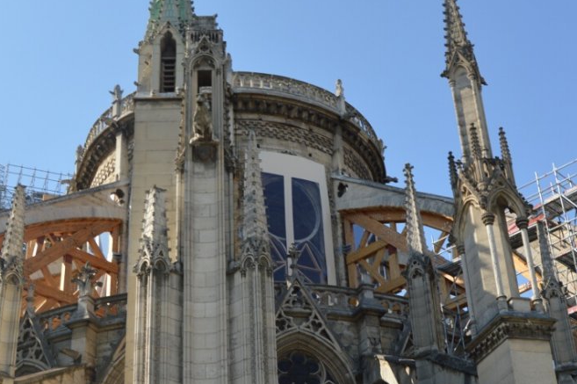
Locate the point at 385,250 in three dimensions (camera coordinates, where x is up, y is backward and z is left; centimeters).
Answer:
(-175, -2874, -288)

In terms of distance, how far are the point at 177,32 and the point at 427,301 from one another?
9.27m

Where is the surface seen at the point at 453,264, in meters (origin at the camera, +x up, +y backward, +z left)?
(-1.97, -26.32, -4.53)

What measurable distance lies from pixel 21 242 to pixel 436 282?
786 centimetres

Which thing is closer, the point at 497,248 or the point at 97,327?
the point at 497,248

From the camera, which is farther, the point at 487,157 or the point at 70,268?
the point at 70,268

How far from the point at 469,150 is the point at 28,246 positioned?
59.5 ft

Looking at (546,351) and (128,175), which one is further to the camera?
(128,175)

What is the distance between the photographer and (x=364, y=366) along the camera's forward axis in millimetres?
19092

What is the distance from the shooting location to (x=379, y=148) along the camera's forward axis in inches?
1284

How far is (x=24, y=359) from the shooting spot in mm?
19821

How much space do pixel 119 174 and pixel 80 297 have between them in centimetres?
933

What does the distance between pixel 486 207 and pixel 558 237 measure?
18.1 meters

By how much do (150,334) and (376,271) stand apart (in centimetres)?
1585

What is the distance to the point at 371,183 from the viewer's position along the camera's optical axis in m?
28.5

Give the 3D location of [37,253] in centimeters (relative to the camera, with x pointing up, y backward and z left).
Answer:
(-181, -2888, 732)

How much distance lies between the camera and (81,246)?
93.9 feet

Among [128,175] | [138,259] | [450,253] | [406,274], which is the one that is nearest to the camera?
[138,259]

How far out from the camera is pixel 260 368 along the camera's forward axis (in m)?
12.4

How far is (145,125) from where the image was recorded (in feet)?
72.1

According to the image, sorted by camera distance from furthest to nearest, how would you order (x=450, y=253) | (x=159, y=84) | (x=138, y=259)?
1. (x=450, y=253)
2. (x=159, y=84)
3. (x=138, y=259)

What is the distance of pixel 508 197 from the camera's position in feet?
49.8

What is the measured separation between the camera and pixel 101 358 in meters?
19.4
